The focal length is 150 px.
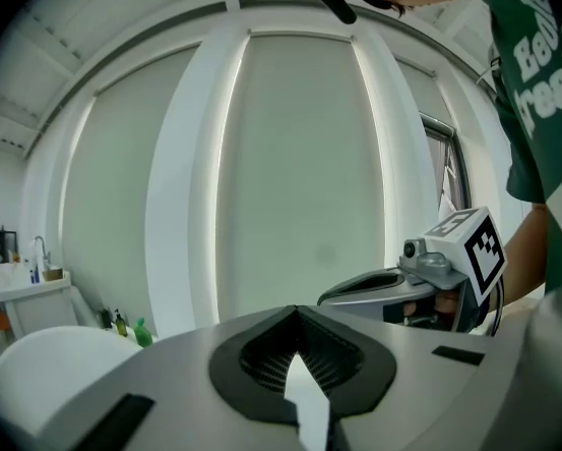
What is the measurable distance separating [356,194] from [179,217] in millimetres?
688

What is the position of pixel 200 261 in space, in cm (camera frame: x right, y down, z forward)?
(-30.4, 13.1, 54.0)

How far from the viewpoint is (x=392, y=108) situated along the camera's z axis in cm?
50.9

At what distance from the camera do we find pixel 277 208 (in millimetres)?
629

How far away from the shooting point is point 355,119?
639 mm

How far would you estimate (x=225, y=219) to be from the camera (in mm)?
639

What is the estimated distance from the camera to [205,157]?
54.3 cm

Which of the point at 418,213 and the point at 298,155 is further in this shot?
the point at 298,155

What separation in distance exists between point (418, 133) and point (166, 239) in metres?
1.012

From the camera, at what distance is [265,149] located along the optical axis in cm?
65.1

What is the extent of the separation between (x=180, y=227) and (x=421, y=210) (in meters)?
0.836

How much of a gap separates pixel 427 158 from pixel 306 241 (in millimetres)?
588

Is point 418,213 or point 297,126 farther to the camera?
point 297,126

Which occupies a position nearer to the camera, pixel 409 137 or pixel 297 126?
pixel 409 137

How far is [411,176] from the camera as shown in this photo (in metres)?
0.461

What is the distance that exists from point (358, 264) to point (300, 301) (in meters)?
0.293

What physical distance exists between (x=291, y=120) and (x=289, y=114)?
0.040 metres

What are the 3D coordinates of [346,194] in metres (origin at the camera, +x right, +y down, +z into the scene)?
(0.276, -0.133, 0.615)

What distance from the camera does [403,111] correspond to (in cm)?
45.4

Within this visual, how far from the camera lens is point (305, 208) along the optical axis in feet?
2.041

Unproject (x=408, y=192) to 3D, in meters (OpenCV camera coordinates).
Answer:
(0.489, -0.134, 0.480)
